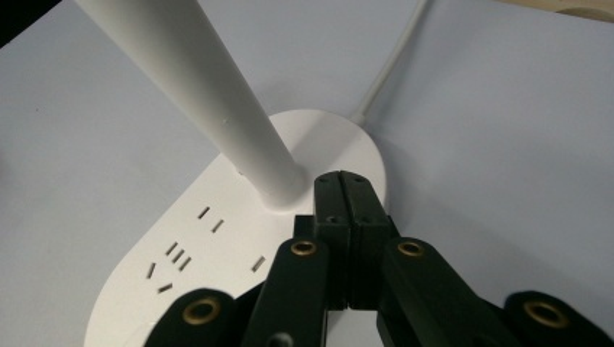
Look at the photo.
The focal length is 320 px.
estimated depth of the spot at (346, 116)	8.2 in
camera-to-spot at (469, 284) distance	5.7 in
range to the spot at (232, 247)	6.0 in
the spot at (139, 302) to the spot at (446, 93) straight line	8.1 in
real distance the spot at (469, 284) to the spot at (232, 247)	4.4 in
the spot at (139, 302) depth (from camera)	6.0 in
